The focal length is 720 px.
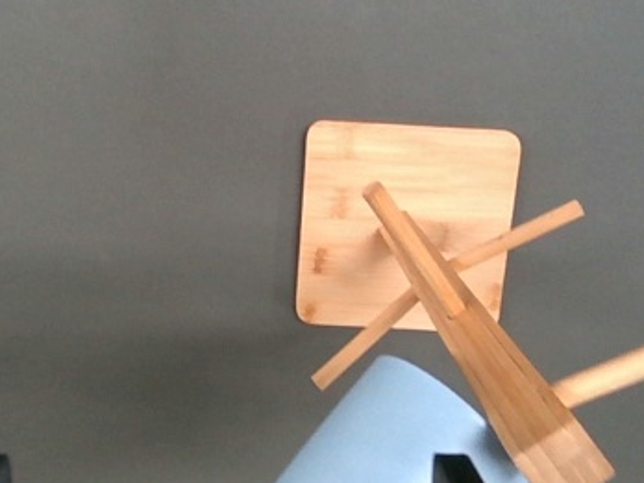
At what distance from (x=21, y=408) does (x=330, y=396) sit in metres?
0.259

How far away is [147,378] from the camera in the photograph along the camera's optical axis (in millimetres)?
584

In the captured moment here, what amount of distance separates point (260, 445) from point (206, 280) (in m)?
0.150

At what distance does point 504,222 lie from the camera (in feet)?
1.855

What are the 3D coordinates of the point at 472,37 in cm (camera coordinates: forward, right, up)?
(54.0, 11.1, 15.1)

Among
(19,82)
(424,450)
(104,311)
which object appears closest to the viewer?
(424,450)

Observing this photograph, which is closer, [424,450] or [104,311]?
[424,450]

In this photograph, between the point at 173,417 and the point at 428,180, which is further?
the point at 173,417

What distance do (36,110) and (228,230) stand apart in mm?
175

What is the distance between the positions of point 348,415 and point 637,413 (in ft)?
1.407

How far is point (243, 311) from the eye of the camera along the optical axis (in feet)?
1.891

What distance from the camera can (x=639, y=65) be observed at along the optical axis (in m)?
0.553

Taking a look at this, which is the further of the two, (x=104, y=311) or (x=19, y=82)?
(x=104, y=311)

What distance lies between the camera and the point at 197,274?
1.860ft

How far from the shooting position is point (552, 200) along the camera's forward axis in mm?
573

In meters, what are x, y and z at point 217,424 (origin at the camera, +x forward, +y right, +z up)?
(0.598, -0.088, -0.153)

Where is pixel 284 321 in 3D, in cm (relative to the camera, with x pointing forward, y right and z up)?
(58.0, -3.2, -6.4)

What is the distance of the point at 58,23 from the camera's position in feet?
1.692

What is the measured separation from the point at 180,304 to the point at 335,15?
25.4cm

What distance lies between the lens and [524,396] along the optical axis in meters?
0.261

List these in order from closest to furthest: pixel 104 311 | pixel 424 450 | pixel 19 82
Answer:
pixel 424 450
pixel 19 82
pixel 104 311

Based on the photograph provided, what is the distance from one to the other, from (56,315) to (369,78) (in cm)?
31.1

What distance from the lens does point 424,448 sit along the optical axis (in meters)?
0.258
